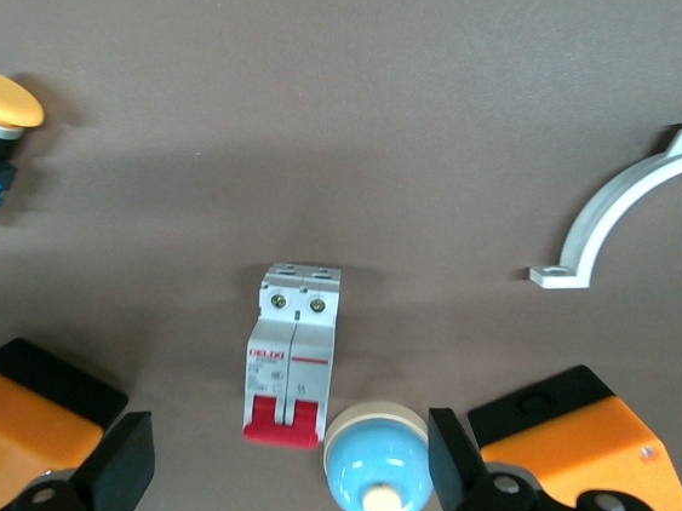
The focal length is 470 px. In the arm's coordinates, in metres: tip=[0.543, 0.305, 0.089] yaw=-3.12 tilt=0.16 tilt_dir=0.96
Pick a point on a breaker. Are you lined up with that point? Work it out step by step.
Breaker: at (290, 354)
Where the gripper would land: (301, 373)
Offset right in the image ≈ -0.005 m
Offset up in the image ≈ 0.008 m
Image right, in the arm's axes = (cos(yaw), sin(yaw)) = (cos(-3.12), sin(-3.12)) = (-1.000, -0.022)
Image up, in the arm's axes = (-sin(yaw), cos(yaw)) = (0.022, -1.000)
Move = offset right × image right + offset up × image up = -0.005 × (-1.000, -0.022) + 0.008 × (0.022, -1.000) = (0.005, -0.008) m
New position = tip + move = (0.543, 0.305) + (0.005, -0.008) = (0.548, 0.297) m
Length of the move = √(0.005² + (-0.008)²) = 0.009 m
Lined up (within 0.02 m)? 0.009 < 0.02, so yes
